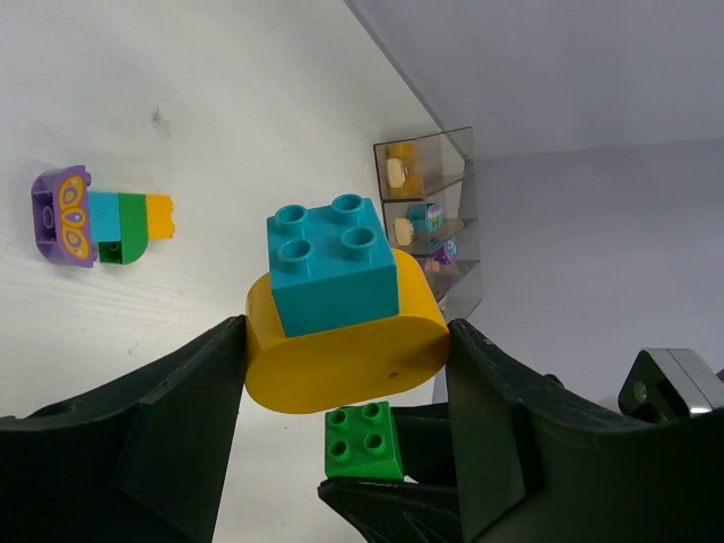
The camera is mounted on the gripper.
Input: the depth at the point at (249, 145)?
Output: Looks like 41.4 centimetres.
Input: Distance of the point at (238, 455) from the lens?
Output: 42.1 centimetres.
Input: Measure how much further back the point at (60, 247) is relative to the point at (32, 515).
Output: 20.1 centimetres behind.
Input: Camera-to-point at (509, 375) range?
Output: It's roughly 9.5 centimetres from the lens.
Input: How far off is the point at (691, 214) from whoever took this picture?
Output: Around 70.9 centimetres.
Input: Distance between the point at (32, 515) and the point at (691, 214) please
Output: Around 88.6 centimetres, point to point.
Input: What is the distance between the camera and the point at (106, 235)?
Output: The point at (106, 235) sits about 27.9 centimetres away.
Input: Report the point-to-point distance between the point at (509, 375) and the point at (60, 247).
Output: Approximately 26.6 centimetres.
